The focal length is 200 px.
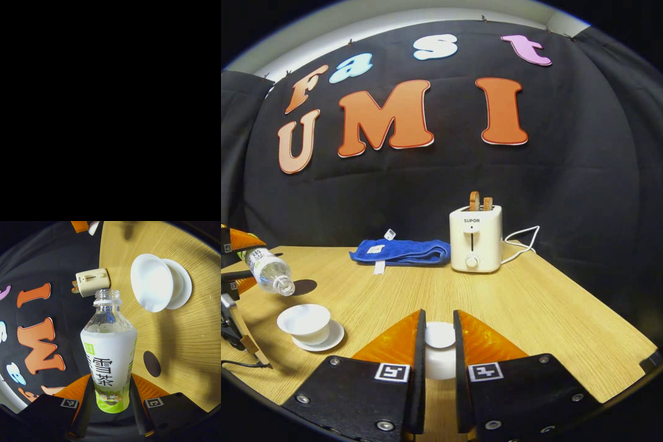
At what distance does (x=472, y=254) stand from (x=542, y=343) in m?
0.286

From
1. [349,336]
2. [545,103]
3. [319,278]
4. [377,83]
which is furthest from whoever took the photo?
[377,83]

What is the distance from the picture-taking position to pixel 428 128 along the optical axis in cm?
59.6

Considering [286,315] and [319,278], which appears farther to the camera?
[319,278]

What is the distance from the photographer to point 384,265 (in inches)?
21.33

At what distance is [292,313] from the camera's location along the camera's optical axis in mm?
191

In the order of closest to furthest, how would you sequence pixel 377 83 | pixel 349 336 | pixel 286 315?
pixel 286 315
pixel 349 336
pixel 377 83

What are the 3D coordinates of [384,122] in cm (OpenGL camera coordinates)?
(-20.4, 40.6, -60.8)

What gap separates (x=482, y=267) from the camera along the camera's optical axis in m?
0.451

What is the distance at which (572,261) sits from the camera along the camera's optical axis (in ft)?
1.932

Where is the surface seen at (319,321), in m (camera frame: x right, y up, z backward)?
(-0.163, -0.151, -0.194)

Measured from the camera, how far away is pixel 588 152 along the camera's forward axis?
19.53 inches

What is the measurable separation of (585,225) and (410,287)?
24.21 inches

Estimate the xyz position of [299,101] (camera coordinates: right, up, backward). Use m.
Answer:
(-0.717, 0.709, -0.616)

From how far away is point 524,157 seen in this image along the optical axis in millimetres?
574

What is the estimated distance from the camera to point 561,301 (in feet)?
0.923

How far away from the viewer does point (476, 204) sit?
0.531 m

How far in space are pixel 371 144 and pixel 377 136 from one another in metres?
0.039

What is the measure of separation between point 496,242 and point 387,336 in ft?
1.245

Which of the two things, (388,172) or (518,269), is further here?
(388,172)

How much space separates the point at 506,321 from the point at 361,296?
292 millimetres

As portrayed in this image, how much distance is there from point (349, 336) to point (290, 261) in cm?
54.8

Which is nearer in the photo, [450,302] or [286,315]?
[286,315]
